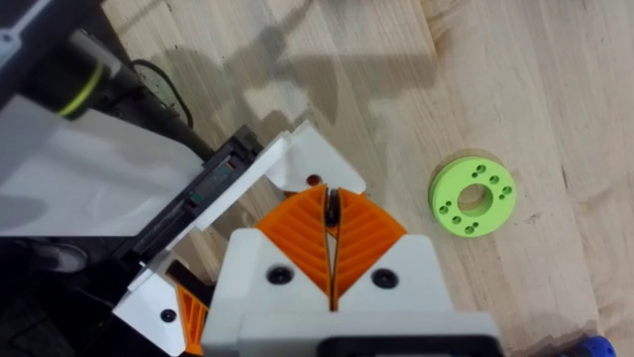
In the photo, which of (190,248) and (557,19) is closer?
(557,19)

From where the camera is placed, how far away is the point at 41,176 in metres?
0.128

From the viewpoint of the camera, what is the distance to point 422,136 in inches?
15.16

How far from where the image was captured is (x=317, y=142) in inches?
8.49

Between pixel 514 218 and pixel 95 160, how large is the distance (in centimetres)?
41.3

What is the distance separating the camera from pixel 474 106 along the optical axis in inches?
14.80

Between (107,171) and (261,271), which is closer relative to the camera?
(261,271)

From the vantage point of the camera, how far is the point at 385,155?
1.284 ft

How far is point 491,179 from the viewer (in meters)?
0.387

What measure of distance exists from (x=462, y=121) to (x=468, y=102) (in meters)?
0.020

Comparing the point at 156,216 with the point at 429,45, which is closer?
the point at 156,216

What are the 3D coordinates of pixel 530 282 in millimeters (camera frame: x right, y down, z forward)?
(251, 131, 435)

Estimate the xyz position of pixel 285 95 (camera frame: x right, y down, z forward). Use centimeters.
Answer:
(-3.7, -8.0, 37.3)

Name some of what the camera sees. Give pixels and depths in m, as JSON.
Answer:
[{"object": "green disc", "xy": [472, 197], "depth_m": 0.403}]

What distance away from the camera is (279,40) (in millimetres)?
357

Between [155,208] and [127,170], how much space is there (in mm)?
38

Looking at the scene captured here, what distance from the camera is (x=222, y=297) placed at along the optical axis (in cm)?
10.8

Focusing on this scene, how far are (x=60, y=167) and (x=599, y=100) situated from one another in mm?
458
